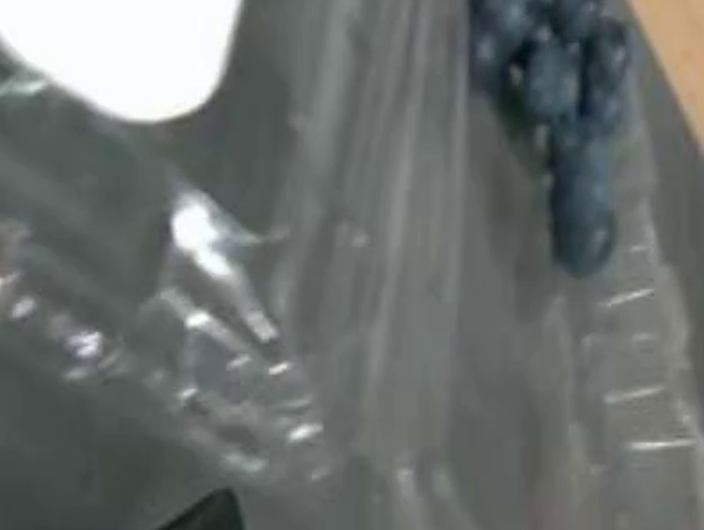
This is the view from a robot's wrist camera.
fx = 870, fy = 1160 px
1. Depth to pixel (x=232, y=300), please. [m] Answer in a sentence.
Seen from the camera, pixel (x=232, y=300) lies at a depth of 0.156 m.
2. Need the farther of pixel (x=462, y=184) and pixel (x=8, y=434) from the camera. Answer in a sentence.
Between pixel (x=462, y=184) and pixel (x=8, y=434), the greater distance from the camera belongs to pixel (x=462, y=184).
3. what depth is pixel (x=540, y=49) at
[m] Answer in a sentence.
Pixel (x=540, y=49) sits 0.265 m from the camera.
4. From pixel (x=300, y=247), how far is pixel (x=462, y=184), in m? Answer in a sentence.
Taking depth into account, pixel (x=300, y=247) and pixel (x=462, y=184) are 0.071 m apart.
